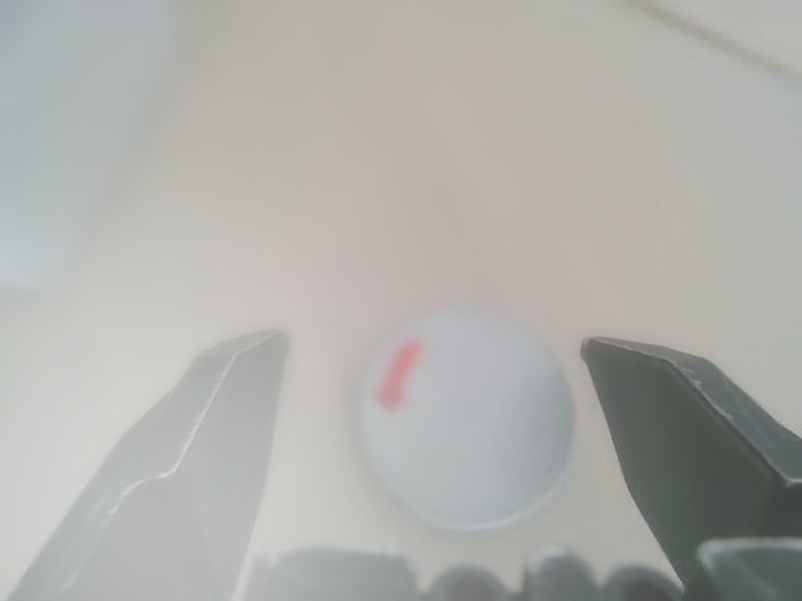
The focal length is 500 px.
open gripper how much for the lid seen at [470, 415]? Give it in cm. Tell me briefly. The lid seen at [470, 415]: about 4.7 centimetres.
